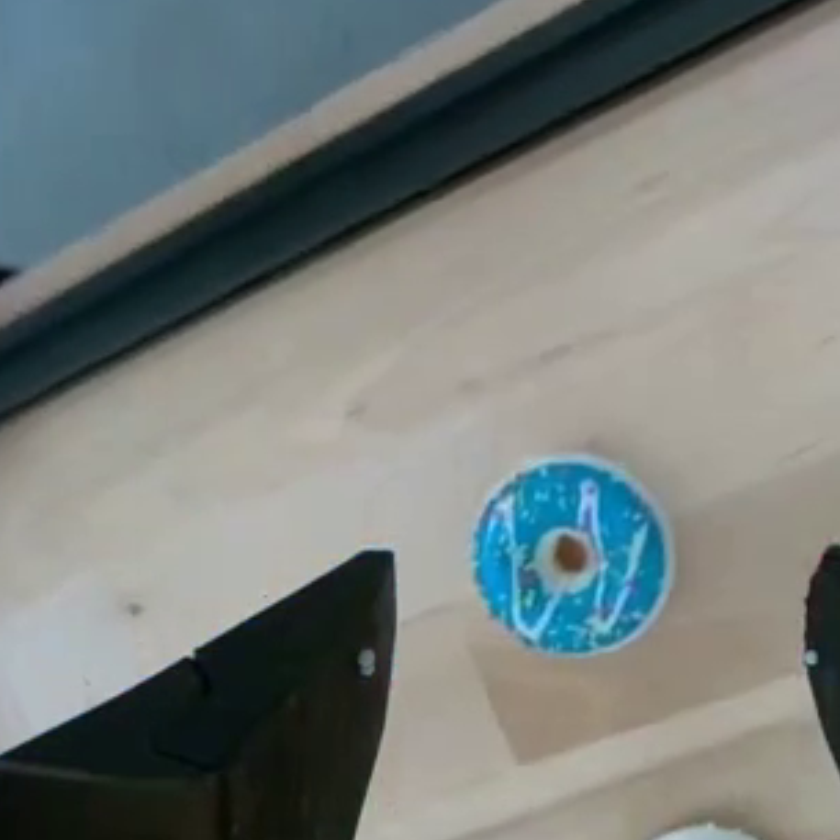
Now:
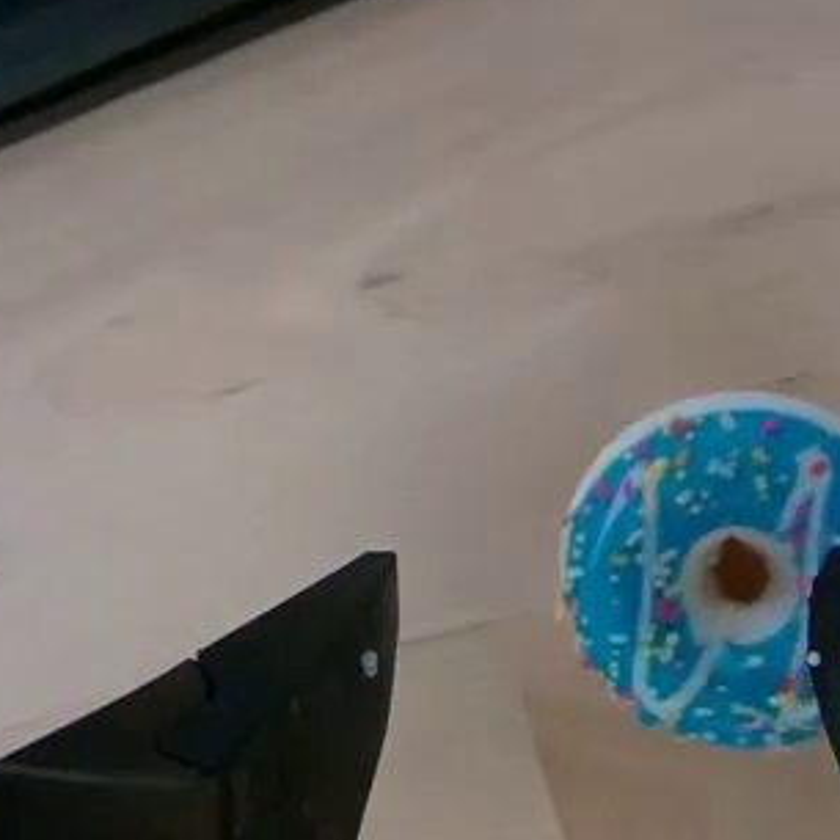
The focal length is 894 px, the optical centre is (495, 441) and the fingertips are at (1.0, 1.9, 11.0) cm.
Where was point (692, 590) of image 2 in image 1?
[544, 566]
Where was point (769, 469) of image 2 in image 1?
[566, 494]
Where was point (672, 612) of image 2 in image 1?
[529, 578]
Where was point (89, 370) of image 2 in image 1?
[196, 481]
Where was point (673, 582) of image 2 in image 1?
[529, 562]
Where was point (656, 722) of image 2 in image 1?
[531, 644]
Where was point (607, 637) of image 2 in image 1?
[497, 597]
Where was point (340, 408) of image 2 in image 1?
[341, 488]
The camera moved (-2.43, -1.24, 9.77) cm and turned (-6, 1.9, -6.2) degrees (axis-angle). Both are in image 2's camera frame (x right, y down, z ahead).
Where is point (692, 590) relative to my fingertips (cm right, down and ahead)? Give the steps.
Match in image 1: (544, 566)
Lens distortion: small
Corrected for the turn = (544, 566) rotated by (6, -1.9, 6.2) degrees = (505, 475)
Parallax in x = 505 − 692 = -187 px
Pixels from centre = 505 − 495 = 10 px
Depth = (focal length × move right − pixels from centre × move ahead) / parallax = (894 × (-2.43) − 10 × 9.77) / (-187) = (-2172.42 − 97.7) / (-187) = -2270.12 / (-187) = 12.1 cm
Right of the camera = (x − centre x) × depth / focal length = (692 − 495) × 12.1 / 894 = 2.7 cm
Down from the camera = (y − centre y) × depth / focal length = (590 − 441) × 12.1 / 894 = 2.0 cm
From the fingertips = (right, down, depth) − fingertips = (2.7, 2.0, 12.1) − (1.0, 1.9, 11.0) = (1.7, 0.1, 1.1) cm
Between the fingers? maybe
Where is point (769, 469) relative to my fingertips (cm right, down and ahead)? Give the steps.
Match in image 1: (566, 494)
Lens distortion: small
Corrected for the turn = (566, 494) rotated by (6, -1.9, 6.2) degrees = (535, 406)
Parallax in x = 535 − 769 = -234 px
Pixels from centre = 535 − 495 = 40 px
Depth = (focal length × move right − pixels from centre × move ahead) / parallax = (894 × (-2.43) − 40 × 9.77) / (-234) = (-2172.42 − 390.8) / (-234) = -2563.22 / (-234) = 11.0 cm
Right of the camera = (x − centre x) × depth / focal length = (769 − 495) × 11.0 / 894 = 3.4 cm
Down from the camera = (y − centre y) × depth / focal length = (469 − 441) × 11.0 / 894 = 0.3 cm
From the fingertips = (right, down, depth) − fingertips = (3.4, 0.3, 11.0) − (1.0, 1.9, 11.0) = (2.4, -1.6, 0.0) cm
Between the fingers? maybe
